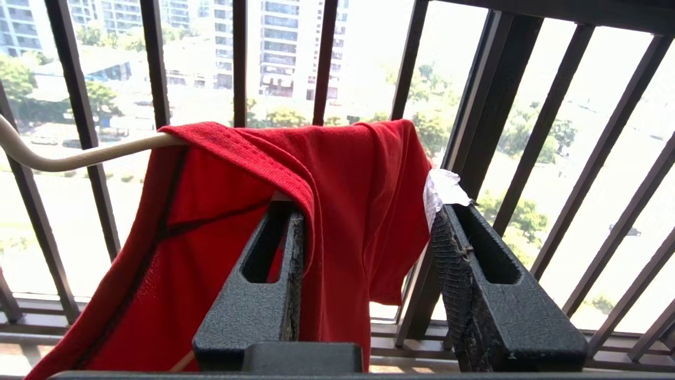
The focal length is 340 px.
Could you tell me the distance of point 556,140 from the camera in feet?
1.724

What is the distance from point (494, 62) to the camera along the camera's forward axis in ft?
1.457

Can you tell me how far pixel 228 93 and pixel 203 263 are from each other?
0.423 metres

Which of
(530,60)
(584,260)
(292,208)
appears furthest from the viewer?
(584,260)

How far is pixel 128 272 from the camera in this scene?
10.5cm

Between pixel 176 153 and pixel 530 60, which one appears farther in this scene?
pixel 530 60

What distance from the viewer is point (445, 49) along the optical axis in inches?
18.17

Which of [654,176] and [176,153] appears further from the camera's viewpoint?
[654,176]

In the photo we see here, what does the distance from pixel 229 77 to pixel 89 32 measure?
7.01 inches

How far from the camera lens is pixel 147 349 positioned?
0.112m

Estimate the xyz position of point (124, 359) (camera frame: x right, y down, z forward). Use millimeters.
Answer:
(-68, 53, 109)

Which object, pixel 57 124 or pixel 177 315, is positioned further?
pixel 57 124

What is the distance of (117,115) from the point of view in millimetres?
497

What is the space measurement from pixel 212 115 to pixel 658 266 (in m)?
0.850

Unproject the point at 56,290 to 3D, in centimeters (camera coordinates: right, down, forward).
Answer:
(-54.5, 18.8, 66.7)

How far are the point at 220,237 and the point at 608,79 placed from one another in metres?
0.579

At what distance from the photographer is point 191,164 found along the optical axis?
0.107 m

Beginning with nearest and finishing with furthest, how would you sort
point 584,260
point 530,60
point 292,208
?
point 292,208 < point 530,60 < point 584,260

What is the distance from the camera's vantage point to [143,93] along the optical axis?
1.584 feet

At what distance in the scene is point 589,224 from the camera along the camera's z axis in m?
0.607

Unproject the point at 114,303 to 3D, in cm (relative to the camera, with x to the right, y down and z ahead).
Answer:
(-6.8, 3.3, 10.4)

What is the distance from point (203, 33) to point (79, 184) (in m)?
0.323

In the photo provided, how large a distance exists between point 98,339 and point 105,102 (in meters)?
0.491
